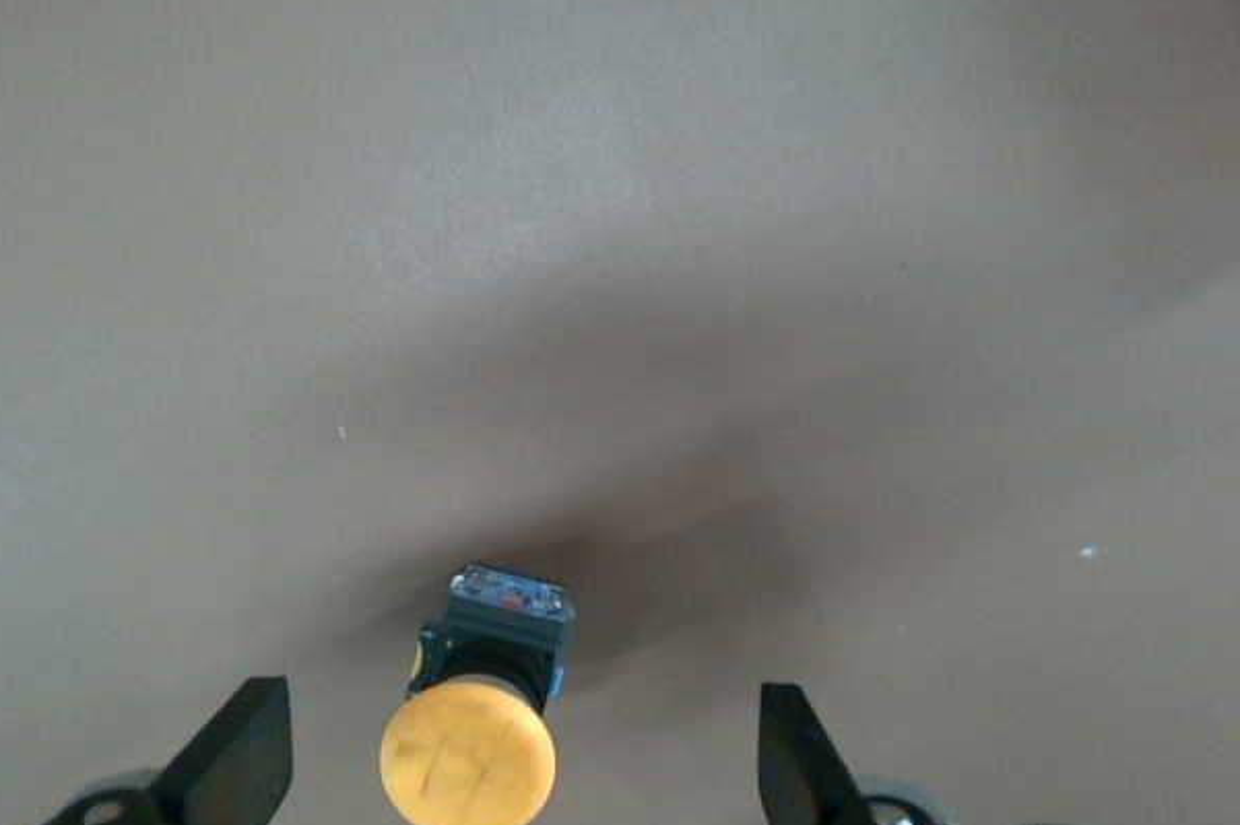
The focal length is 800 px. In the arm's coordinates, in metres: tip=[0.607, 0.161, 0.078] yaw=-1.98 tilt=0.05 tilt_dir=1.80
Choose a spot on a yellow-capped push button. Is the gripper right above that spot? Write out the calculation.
Yellow-capped push button: at (475, 751)
Going straight down, the gripper lands at: (554, 588)
Offset right in the image ~ -0.013 m
Offset up in the image ~ -0.015 m
Image right, in the arm's axes = (cos(yaw), sin(yaw)) = (cos(-1.98), sin(-1.98)) = (-0.398, -0.917)
Image up, in the arm's axes = (-sin(yaw), cos(yaw)) = (0.917, -0.398)
Move = offset right * image right + offset up * image up = -0.013 * (-0.398, -0.917) + (-0.015) * (0.917, -0.398) = (-0.009, 0.018) m
New position = tip + move = (0.607, 0.161) + (-0.009, 0.018) = (0.598, 0.179) m
Length of the move = sqrt((-0.009)**2 + 0.018**2) = 0.02012 m
Lined up (within 0.02 m)? 0.02012 >= 0.02, so no
